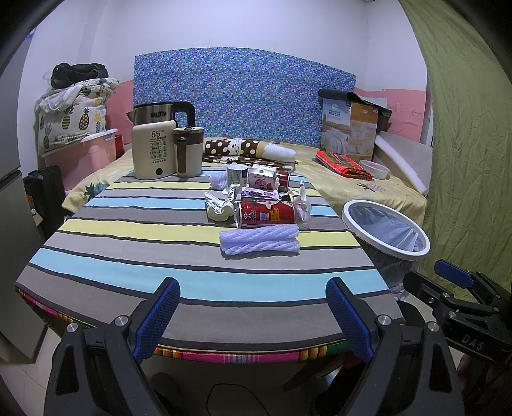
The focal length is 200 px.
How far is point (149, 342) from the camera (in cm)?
6.7
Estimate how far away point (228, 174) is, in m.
0.422
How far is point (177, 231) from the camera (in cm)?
29.6
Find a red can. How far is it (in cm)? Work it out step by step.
Location: (255, 212)
Edges: (237, 212), (294, 212)
Span in the image = 294 - 237 = 57 px
True span ≈ 8.6 cm
Distance = focal length * true span / span in the image = 200 * 8.6 / 57 = 30.2 cm
